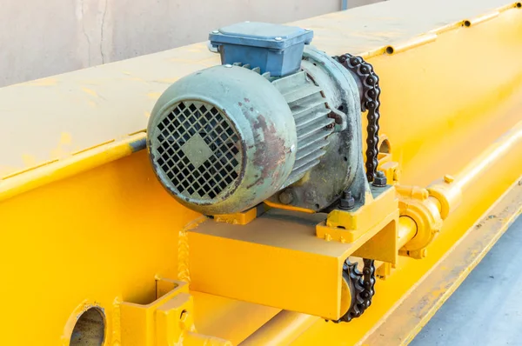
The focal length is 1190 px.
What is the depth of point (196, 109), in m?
1.392
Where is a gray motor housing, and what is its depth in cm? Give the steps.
Position in the image: (260, 128)
Edges: (147, 143), (359, 114)
Apparent size = sqrt((359 - 147)**2 + (143 - 114)**2) = 214 px
Real size ~ 25.7 cm
Depth = focal length * real size / apparent size = 1190 * 25.7 / 214 = 142.9 cm
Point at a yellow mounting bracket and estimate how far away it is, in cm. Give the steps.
Position in the image: (291, 256)
Edges: (189, 271), (396, 238)
Apparent size = sqrt((396 - 189)**2 + (271 - 238)**2) = 210 px
Real size ~ 28.3 cm
Depth = focal length * real size / apparent size = 1190 * 28.3 / 210 = 160.4 cm
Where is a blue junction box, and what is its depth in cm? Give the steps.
Position in the image: (262, 46)
Edges: (210, 41), (302, 49)
Apparent size = sqrt((302 - 210)**2 + (49 - 41)**2) = 92 px
Real size ~ 11.6 cm
Depth = focal length * real size / apparent size = 1190 * 11.6 / 92 = 150.0 cm
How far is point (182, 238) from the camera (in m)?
1.625
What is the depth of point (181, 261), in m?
1.624
